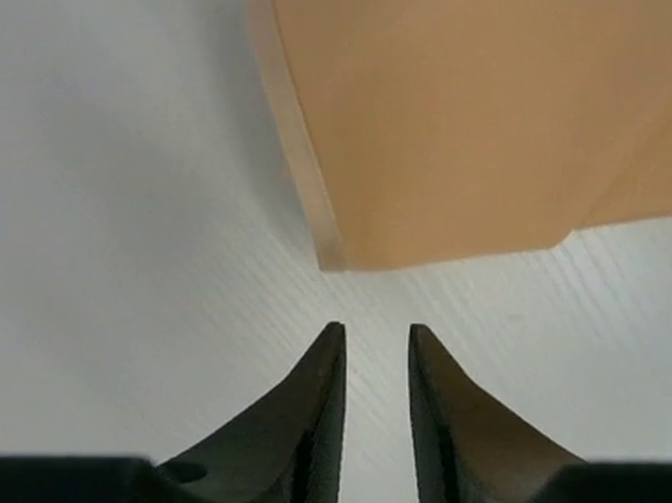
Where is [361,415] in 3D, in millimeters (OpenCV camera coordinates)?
(10, 61, 258)

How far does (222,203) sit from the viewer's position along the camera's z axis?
0.782 feet

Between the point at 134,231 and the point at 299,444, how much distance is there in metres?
0.174

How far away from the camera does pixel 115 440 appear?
0.885 ft

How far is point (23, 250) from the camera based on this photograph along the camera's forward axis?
0.250 m

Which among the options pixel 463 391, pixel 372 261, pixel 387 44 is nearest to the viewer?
pixel 463 391

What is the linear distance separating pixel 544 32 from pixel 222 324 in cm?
14.5

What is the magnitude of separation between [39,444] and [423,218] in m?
0.172

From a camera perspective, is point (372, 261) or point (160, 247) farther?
point (160, 247)

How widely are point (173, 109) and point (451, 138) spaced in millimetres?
92

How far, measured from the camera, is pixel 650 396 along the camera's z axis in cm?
24.6

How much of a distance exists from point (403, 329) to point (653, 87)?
0.114m

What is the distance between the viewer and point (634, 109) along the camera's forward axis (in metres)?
0.195

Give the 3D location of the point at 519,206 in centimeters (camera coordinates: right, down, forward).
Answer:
(5.7, -1.4, 21.4)

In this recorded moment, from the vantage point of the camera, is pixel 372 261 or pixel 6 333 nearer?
pixel 372 261

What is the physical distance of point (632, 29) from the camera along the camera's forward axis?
18.5cm

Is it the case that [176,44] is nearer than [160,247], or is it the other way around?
[176,44]

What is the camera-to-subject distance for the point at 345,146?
20.3cm

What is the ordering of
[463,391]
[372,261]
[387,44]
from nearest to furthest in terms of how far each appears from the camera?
[463,391] < [387,44] < [372,261]

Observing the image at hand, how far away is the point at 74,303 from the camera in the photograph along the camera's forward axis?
10.01 inches

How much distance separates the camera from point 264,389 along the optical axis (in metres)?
0.258

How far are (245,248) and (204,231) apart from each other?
0.58 inches

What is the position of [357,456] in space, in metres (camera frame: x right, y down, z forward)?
(0.009, 0.077, 0.263)
